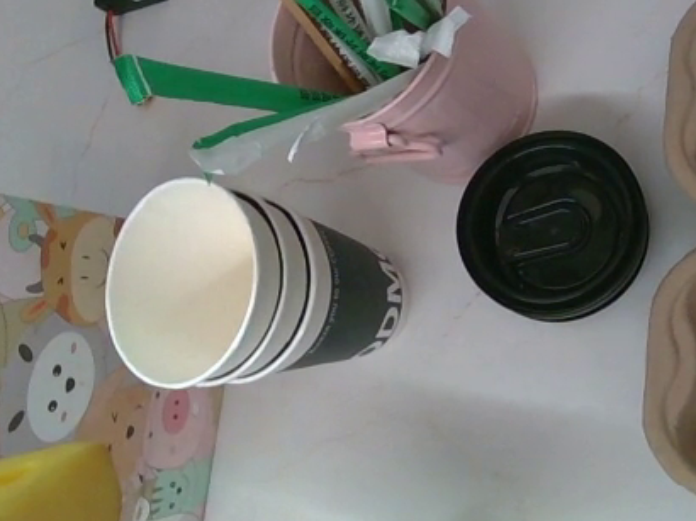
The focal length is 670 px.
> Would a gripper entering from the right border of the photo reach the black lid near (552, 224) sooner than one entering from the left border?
yes
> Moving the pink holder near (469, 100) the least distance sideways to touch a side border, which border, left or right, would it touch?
right
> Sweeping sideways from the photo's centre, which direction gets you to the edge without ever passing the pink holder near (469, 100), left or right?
left
